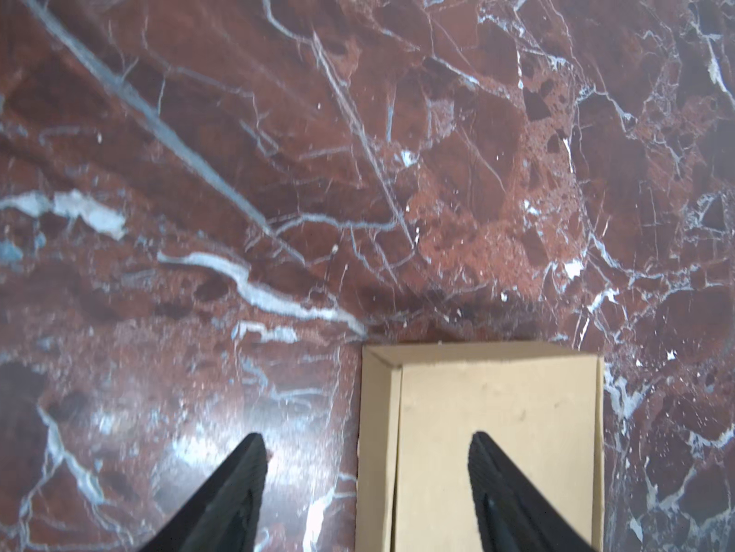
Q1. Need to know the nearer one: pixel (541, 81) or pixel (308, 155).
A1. Pretty sure it's pixel (308, 155).

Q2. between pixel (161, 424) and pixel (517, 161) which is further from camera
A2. I think pixel (517, 161).

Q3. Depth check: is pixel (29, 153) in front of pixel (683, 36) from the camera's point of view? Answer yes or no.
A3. Yes.

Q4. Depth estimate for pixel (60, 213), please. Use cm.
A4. 15.3 cm or so.

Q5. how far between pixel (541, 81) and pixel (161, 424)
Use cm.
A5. Roughly 35.1 cm.

